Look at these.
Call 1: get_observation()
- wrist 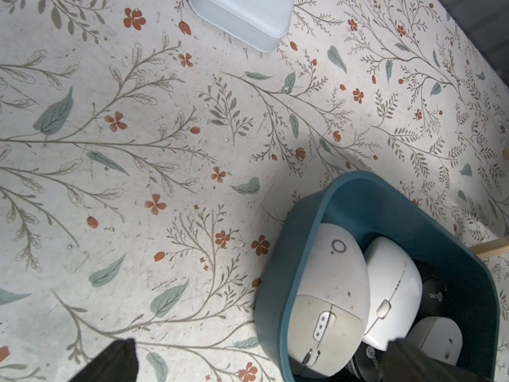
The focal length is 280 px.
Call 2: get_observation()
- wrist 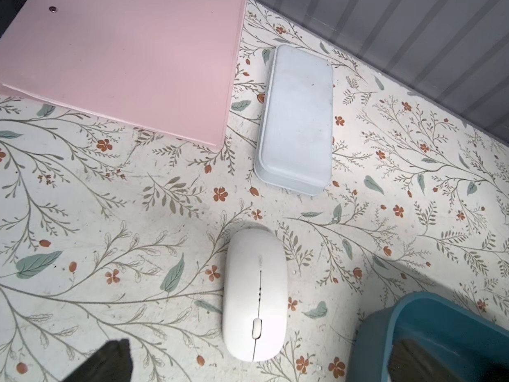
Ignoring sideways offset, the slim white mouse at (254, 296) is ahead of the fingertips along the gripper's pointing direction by 11.5 centimeters.
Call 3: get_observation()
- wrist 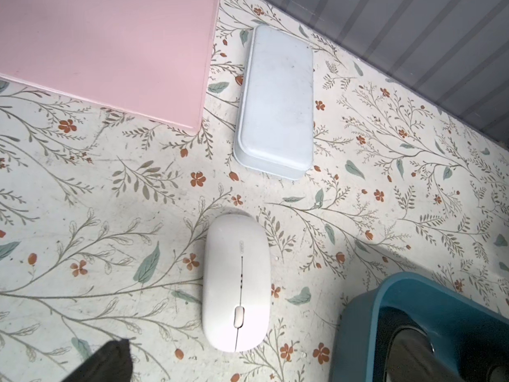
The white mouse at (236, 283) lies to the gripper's left.
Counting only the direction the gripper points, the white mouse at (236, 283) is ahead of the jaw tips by 11.0 centimeters.
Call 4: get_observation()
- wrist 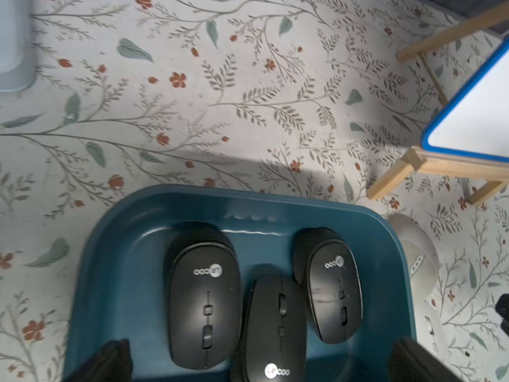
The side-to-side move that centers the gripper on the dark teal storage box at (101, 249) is 9.5 centimeters to the left.
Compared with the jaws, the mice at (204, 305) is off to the left.
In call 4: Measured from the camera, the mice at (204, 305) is 20.4 centimeters away.
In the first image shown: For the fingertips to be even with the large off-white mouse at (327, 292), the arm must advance 7.7 centimeters.
